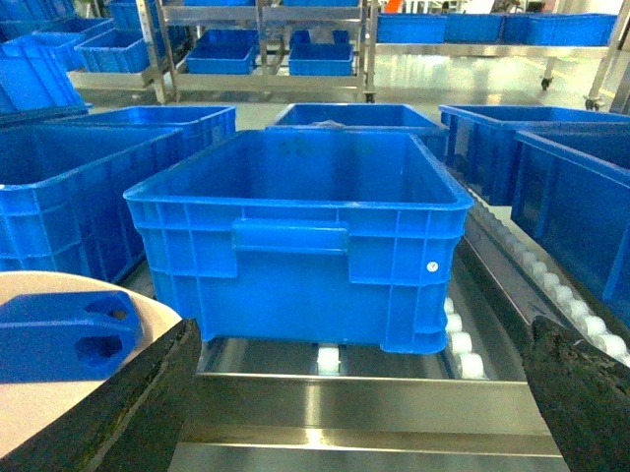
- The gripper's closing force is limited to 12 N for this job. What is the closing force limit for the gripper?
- 12 N
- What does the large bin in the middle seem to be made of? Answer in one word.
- Plastic
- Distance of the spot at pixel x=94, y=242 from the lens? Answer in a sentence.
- The camera is separated from the spot at pixel x=94, y=242 by 18.9 inches.
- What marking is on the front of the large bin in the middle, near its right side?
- A small white round dot
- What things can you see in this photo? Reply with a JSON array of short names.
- ["blue bins", "white rollers", "metal rails", "small blue object", "round beige surface", "black gripper fingers"]
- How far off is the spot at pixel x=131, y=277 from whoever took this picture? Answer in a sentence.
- The spot at pixel x=131, y=277 is at a depth of 22.2 inches.
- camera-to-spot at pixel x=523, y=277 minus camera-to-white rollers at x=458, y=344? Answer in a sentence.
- Relative to the camera, the spot at pixel x=523, y=277 is deeper than the white rollers at x=458, y=344 by 6.0 inches.
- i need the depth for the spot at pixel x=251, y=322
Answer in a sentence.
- The camera is separated from the spot at pixel x=251, y=322 by 15.8 inches.
